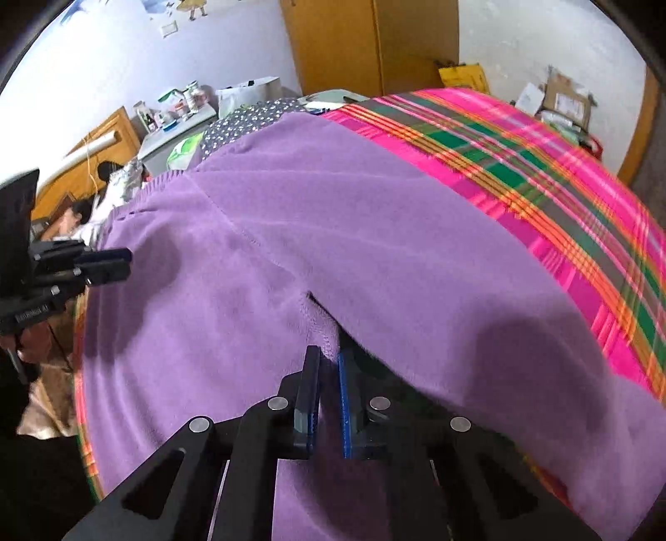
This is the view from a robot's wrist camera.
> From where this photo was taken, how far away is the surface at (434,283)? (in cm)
12.0 centimetres
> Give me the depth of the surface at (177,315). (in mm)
152 millimetres
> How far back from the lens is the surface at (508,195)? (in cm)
17.4 centimetres
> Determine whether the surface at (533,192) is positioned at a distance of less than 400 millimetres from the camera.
Yes
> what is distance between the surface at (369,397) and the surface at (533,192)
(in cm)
23.7 centimetres
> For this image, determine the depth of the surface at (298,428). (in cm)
6.7 centimetres
